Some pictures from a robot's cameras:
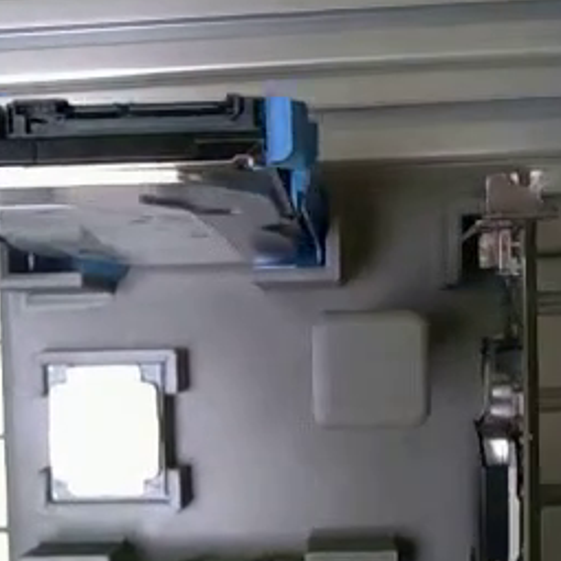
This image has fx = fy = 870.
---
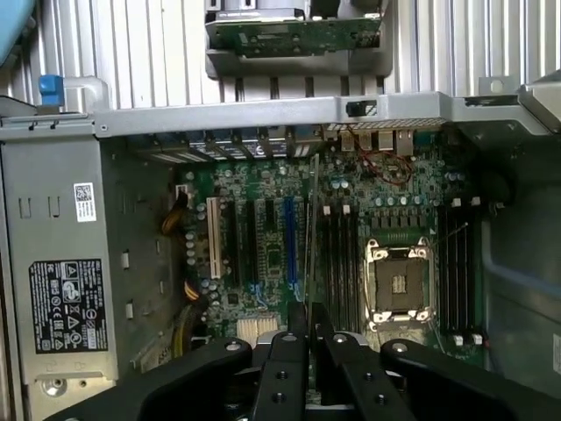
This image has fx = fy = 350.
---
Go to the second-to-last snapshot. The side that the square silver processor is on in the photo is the left.
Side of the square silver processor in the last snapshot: right.
